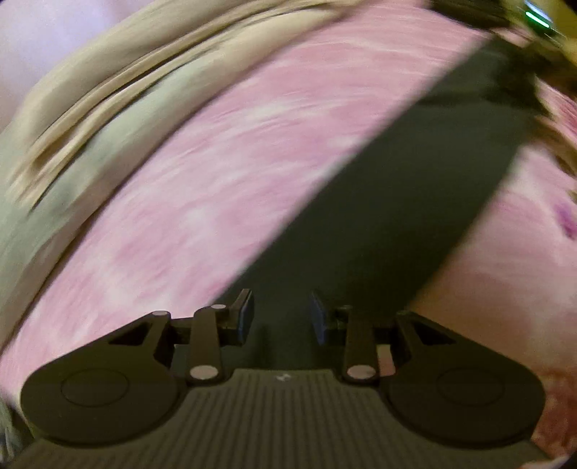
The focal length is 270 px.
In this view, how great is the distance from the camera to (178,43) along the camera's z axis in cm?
34.5

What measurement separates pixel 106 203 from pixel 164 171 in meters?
0.115

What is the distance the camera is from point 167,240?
0.980ft

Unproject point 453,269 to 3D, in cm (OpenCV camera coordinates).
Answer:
(16.2, 3.2, 22.1)

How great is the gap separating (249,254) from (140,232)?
0.158 m

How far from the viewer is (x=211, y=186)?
322 millimetres

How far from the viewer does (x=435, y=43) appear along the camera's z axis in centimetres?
45.9

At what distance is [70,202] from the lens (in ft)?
0.970

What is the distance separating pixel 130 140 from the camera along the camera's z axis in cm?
33.6

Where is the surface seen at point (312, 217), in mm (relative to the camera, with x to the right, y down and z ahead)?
(28, -19, 275)

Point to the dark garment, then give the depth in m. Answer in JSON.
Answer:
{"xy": [379, 224], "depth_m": 0.258}

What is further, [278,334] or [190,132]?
[190,132]

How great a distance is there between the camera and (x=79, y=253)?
0.322m

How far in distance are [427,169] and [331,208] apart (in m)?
0.129

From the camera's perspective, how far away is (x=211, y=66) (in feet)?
1.259

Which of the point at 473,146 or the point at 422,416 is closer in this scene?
the point at 422,416

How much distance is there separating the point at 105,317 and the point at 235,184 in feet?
0.771

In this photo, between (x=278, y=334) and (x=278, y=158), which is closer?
(x=278, y=334)
